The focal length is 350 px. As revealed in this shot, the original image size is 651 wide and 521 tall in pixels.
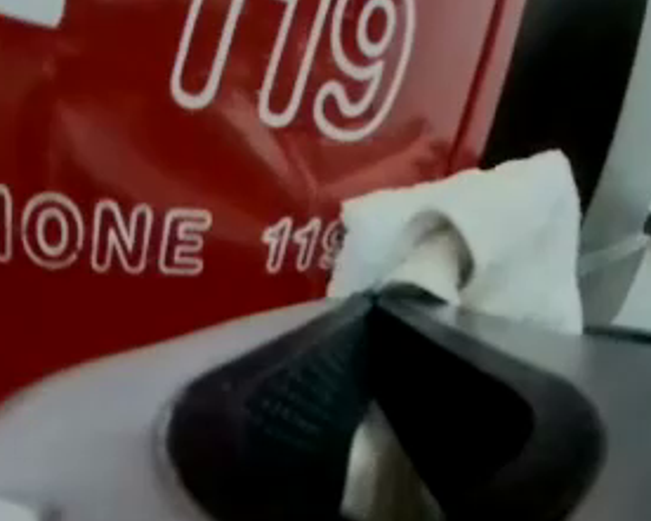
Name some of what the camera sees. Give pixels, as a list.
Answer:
- cloth [475, 232]

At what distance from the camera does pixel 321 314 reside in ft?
0.362

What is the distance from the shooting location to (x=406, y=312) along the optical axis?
0.353 ft

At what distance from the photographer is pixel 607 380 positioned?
0.057 m

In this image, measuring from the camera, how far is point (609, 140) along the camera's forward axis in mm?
235

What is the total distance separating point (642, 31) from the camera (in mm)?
183

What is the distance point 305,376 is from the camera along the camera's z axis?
91mm

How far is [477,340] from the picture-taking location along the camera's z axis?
0.274 feet
